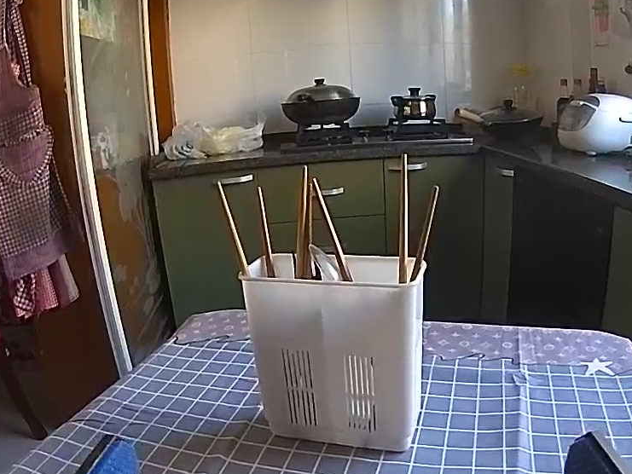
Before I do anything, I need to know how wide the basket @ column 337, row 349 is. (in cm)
14 cm.

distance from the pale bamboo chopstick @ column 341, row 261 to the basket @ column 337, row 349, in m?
0.07 m.

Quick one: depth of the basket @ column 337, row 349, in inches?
16 in.

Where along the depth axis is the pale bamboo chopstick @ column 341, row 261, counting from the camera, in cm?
43 cm.

